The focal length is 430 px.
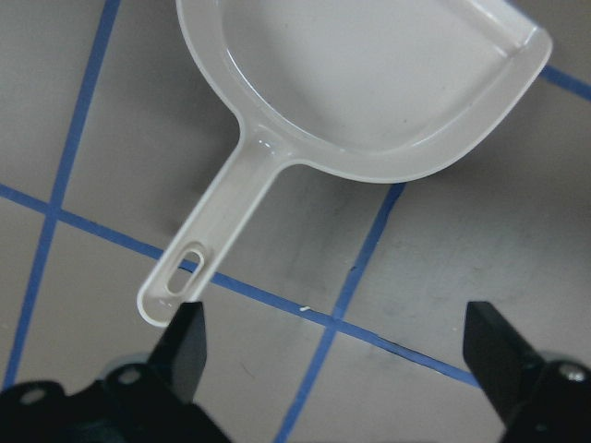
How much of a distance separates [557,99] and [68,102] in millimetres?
371

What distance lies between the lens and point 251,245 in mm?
342

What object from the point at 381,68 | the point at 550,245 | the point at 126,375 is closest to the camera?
the point at 126,375

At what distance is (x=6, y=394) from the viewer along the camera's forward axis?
0.093m

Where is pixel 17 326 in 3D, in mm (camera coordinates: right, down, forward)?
(-237, 89, 357)

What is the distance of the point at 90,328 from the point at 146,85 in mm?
204

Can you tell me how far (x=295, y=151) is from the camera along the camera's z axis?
1.073 ft

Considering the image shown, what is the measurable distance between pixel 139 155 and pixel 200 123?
0.179 feet

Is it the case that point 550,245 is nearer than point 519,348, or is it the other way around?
point 519,348

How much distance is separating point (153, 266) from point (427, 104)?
248 mm

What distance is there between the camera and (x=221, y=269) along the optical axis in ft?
1.132

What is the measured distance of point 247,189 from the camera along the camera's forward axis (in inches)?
13.14

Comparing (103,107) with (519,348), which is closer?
(519,348)

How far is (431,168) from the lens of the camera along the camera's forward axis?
32.2 centimetres

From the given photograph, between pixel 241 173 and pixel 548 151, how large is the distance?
0.774 ft

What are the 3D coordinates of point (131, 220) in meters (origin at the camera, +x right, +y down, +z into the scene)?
(-0.134, 0.000, 0.341)

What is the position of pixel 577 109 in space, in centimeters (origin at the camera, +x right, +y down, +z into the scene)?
(20.9, -8.4, 32.1)

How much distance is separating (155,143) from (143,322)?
14.7 cm

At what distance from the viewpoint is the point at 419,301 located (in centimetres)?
34.4

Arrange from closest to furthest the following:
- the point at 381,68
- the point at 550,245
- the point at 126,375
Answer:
the point at 126,375, the point at 381,68, the point at 550,245

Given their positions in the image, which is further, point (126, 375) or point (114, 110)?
point (114, 110)

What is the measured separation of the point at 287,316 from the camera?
1.148 feet

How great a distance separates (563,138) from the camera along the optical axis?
32.4cm
